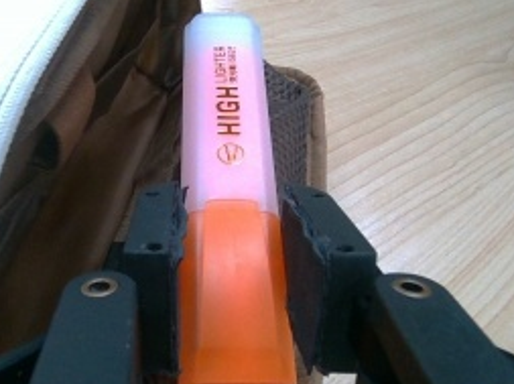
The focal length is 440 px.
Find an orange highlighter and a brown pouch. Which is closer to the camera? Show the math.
Orange highlighter: at (236, 362), depth ≈ 7.8 cm
Brown pouch: at (94, 149), depth ≈ 22.3 cm
Comparison: 7.8 < 22.3
Answer: orange highlighter
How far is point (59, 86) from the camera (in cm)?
9.8
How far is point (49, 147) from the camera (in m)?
0.10
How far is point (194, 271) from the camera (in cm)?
8.6
